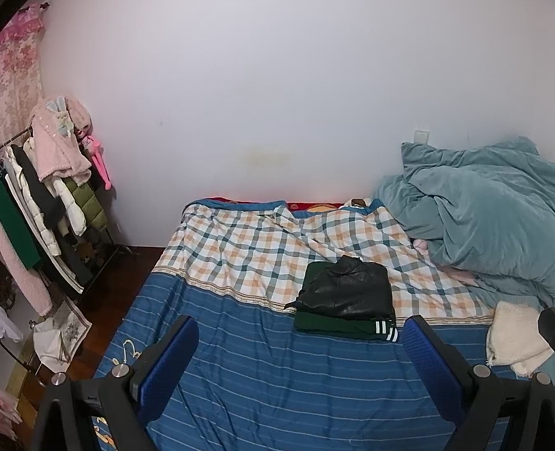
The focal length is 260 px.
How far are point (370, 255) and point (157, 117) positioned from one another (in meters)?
1.346

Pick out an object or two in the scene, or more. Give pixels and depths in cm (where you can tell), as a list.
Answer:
- folded black leather garment (348, 289): 79.1 cm
- clothes rack (27, 210)
- blue striped bedspread (276, 397): 60.4 cm
- folded dark green garment (338, 325): 74.7 cm
- teal duvet (487, 218): 65.9 cm
- cream folded blanket (512, 343)

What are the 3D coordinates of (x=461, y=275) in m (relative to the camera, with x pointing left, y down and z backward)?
(-0.728, 0.190, -0.802)

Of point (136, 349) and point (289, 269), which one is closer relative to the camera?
point (136, 349)

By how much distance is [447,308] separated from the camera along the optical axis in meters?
0.751

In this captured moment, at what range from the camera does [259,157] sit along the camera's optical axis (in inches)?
51.66

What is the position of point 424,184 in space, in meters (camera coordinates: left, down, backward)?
(-0.662, -0.196, -1.005)

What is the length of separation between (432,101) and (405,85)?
15.9 cm

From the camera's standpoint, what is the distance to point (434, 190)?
928 millimetres

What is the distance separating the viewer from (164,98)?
3.926 ft

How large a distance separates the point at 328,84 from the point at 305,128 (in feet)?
0.812

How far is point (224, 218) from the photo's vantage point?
4.462 ft

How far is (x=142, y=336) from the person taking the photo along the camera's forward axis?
771 mm

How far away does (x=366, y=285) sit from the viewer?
0.792m

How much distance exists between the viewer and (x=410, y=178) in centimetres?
112.7

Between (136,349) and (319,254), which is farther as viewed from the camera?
(319,254)

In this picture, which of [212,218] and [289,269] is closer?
[289,269]

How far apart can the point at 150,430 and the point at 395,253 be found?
3.644ft
